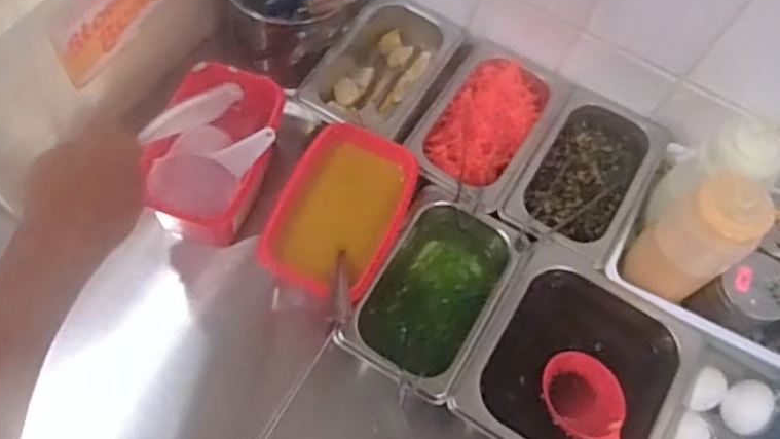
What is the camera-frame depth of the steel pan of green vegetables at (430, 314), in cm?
64.7
